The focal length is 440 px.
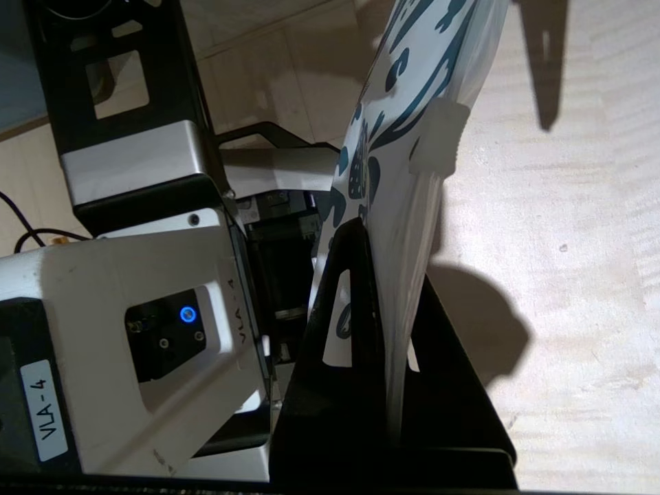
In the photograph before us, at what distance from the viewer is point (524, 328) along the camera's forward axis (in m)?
0.281

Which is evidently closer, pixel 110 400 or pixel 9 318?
pixel 9 318

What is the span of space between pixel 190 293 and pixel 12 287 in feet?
0.853

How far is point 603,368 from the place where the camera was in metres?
0.273

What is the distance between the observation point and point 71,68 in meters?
0.444

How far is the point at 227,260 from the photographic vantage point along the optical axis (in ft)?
1.382

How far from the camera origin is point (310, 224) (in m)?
0.932

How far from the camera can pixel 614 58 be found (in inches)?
10.36

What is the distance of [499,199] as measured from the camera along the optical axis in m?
0.281

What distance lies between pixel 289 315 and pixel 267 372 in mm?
467

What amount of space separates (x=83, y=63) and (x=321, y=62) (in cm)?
73.7

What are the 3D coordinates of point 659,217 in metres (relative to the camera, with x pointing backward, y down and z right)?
(-0.263, -0.018, 0.197)

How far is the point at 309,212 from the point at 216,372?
0.584 m

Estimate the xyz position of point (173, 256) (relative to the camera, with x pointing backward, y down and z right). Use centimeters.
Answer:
(-31.9, 0.6, -11.3)

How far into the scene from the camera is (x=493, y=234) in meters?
0.283

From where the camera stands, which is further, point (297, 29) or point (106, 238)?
point (297, 29)
